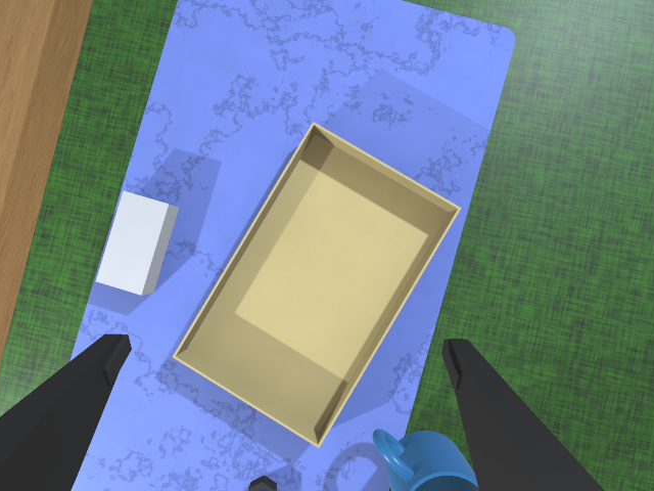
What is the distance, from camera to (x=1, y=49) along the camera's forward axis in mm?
1394

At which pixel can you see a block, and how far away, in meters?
(137,243), 0.399 meters

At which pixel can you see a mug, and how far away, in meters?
(424, 462), 0.358 meters

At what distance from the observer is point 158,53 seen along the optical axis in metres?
0.433

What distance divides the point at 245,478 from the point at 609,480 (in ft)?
1.142

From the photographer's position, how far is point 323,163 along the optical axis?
42.4 centimetres

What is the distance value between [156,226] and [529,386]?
0.387 metres

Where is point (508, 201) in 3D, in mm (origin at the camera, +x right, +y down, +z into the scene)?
(177, -44, 426)

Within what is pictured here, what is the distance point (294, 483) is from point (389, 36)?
1.475ft

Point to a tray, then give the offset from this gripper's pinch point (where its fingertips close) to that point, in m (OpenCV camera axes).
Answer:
(316,283), offset (0.002, 0.007, 0.289)

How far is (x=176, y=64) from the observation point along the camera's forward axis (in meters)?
0.432

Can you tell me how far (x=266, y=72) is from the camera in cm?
43.1

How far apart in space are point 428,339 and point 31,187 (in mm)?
1459

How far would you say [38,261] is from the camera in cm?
42.8

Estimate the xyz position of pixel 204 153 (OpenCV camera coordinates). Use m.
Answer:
(-0.123, -0.092, 0.429)

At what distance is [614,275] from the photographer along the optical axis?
0.423 metres

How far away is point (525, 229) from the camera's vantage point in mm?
425
